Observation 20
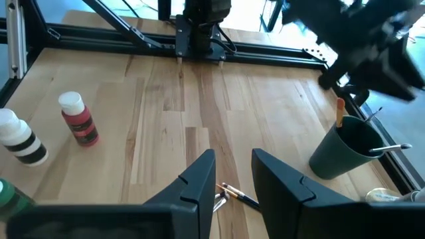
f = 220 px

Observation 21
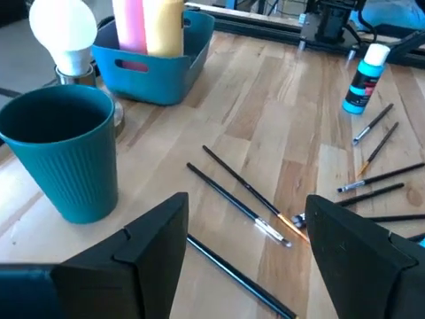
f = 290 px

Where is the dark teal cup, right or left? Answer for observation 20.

right

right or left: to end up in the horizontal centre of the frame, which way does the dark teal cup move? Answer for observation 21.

right

